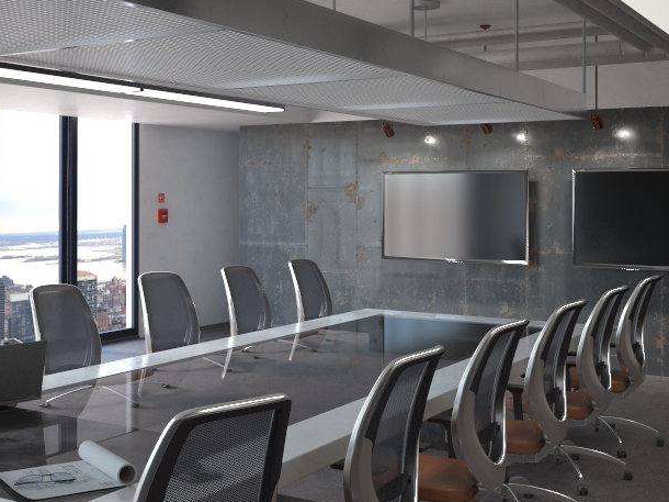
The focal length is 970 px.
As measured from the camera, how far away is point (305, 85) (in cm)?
548

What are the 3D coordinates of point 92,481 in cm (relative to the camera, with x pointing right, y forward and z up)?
(-79, 318, -75)

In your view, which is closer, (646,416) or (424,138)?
(646,416)

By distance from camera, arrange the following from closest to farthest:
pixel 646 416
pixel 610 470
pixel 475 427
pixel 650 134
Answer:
pixel 475 427, pixel 610 470, pixel 646 416, pixel 650 134

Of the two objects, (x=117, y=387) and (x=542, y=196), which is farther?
(x=542, y=196)

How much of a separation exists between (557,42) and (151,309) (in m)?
5.45

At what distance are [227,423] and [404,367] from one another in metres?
0.86

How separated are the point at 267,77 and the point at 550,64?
4.01m

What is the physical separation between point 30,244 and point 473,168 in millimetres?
4725

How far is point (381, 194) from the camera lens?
35.6ft

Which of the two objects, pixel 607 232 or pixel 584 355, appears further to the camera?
pixel 607 232

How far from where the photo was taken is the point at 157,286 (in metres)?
6.50

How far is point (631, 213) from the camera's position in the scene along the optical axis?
31.1 ft

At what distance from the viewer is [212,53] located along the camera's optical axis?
4.22 metres

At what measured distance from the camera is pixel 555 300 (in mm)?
9985

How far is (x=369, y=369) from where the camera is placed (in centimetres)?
536

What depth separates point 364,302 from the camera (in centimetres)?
1100

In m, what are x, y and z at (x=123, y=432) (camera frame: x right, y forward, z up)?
(-0.84, 3.86, -0.72)

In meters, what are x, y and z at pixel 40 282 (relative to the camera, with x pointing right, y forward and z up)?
(-3.14, 10.18, -0.34)

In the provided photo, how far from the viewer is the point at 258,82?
5.35m

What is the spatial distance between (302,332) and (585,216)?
402cm

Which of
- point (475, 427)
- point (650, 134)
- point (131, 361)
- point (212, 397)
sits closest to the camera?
point (475, 427)

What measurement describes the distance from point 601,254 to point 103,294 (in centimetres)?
538
